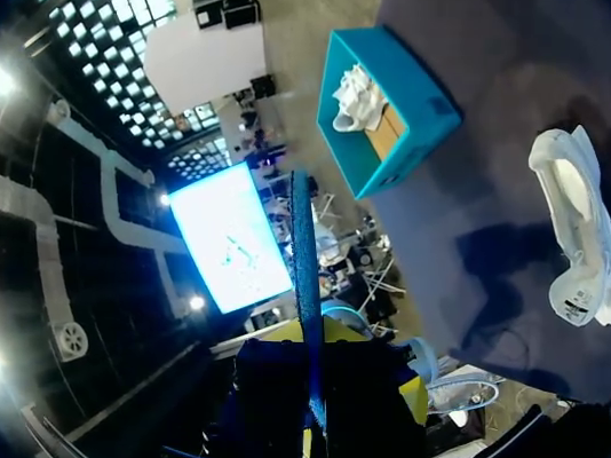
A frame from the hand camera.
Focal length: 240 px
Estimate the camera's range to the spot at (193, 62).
400.1 cm, roughly.
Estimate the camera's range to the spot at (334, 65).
48.6 cm, roughly.
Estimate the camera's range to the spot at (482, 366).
49.4 cm, roughly.
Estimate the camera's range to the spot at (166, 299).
524.7 cm, roughly.
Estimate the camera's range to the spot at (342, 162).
70.8 cm, roughly.
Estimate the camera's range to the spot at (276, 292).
184.5 cm, roughly.
